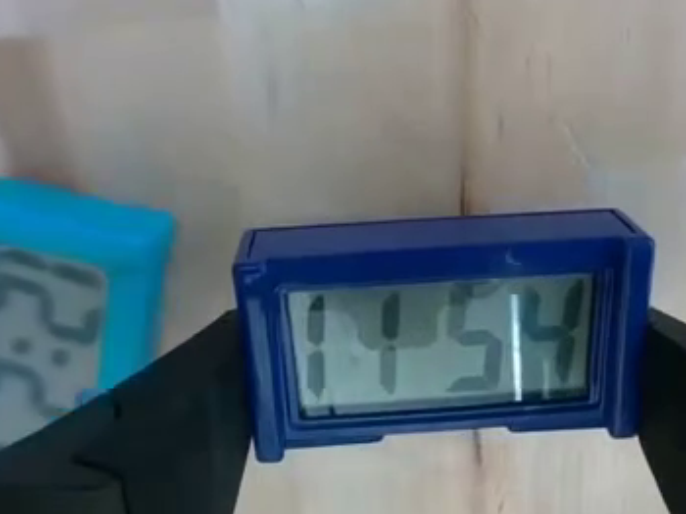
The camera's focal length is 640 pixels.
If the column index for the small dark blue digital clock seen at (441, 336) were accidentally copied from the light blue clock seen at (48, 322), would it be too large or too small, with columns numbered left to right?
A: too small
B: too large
A
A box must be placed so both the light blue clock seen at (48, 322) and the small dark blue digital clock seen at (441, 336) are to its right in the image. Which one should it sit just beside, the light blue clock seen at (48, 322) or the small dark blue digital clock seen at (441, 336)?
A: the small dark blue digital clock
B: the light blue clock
B
